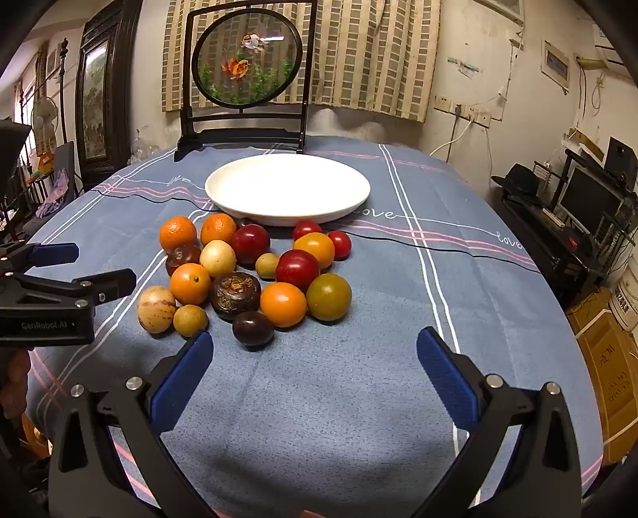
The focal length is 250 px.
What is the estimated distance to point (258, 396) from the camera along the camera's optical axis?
0.14 m

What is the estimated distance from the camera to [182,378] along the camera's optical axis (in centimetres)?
7.2

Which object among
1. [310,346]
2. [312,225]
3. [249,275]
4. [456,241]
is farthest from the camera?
[456,241]

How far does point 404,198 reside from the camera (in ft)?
1.31

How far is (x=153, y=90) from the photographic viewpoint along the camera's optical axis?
1.01 meters

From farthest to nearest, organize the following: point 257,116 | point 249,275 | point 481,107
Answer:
point 481,107
point 257,116
point 249,275

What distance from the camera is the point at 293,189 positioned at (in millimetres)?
395

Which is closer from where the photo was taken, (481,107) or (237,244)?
(237,244)

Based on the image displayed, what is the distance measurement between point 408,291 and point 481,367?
0.354ft

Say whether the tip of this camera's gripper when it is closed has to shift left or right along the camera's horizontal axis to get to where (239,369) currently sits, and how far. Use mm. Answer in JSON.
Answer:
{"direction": "left", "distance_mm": 56}

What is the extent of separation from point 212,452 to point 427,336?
141mm

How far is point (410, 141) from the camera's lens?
3.555 ft

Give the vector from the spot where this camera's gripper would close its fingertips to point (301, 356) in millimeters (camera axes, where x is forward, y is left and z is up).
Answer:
(43, 12, -34)

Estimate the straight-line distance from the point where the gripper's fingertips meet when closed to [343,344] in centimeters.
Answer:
6.4

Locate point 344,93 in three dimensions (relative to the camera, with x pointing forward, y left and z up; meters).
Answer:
(0.925, -0.130, 0.760)

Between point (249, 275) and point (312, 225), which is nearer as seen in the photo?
point (249, 275)

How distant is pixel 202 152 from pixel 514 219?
4.240 ft

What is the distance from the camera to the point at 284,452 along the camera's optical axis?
11.4cm

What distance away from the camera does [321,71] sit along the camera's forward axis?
90.9cm

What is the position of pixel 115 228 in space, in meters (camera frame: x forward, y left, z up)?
(0.281, 0.308, 0.049)

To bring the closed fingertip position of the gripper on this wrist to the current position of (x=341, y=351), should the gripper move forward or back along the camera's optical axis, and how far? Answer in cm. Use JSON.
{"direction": "forward", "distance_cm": 4.9}

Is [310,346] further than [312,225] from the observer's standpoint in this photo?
No

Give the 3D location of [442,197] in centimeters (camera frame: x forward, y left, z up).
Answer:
(41.8, -24.3, 12.1)

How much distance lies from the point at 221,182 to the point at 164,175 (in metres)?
0.20

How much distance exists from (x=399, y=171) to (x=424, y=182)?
6.5 centimetres

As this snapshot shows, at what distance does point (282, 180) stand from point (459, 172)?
1.14 meters

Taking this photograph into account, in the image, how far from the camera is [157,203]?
0.34 metres
